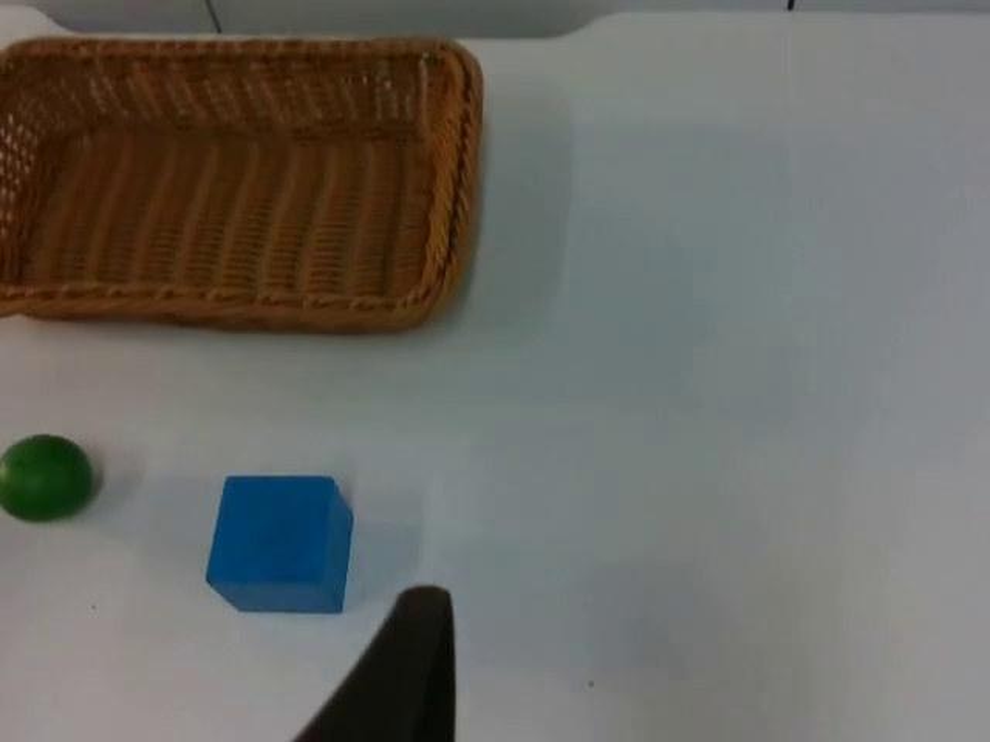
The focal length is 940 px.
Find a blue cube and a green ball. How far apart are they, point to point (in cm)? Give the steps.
Blue cube: pixel (280, 543), depth ≈ 40.3 cm
Green ball: pixel (42, 478), depth ≈ 44.4 cm
Gap in the image plane ≈ 12.2 cm
Depth gap = 44.4 − 40.3 = 4.1 cm
Straight-line distance = √(gap in the image plane² + depth gap²) = √(12.2² + 4.1²) = 12.9 cm
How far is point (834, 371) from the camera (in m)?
0.481
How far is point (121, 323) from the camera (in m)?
0.532
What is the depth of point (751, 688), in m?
0.407
